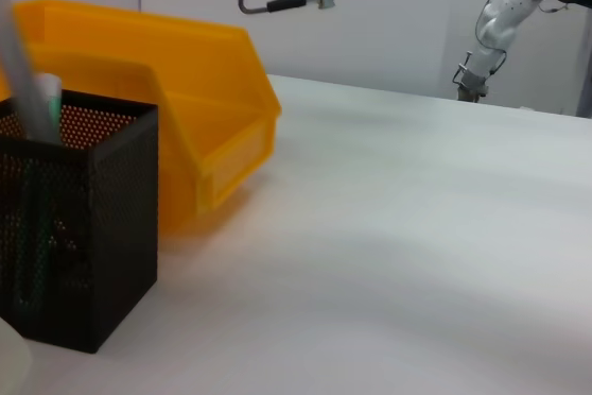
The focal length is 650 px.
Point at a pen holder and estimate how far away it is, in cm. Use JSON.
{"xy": [67, 215], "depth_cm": 29.5}
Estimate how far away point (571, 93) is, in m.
2.088
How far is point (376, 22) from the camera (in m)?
0.819
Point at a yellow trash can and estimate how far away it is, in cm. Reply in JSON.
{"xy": [206, 78], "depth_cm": 51.0}
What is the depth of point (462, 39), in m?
2.449
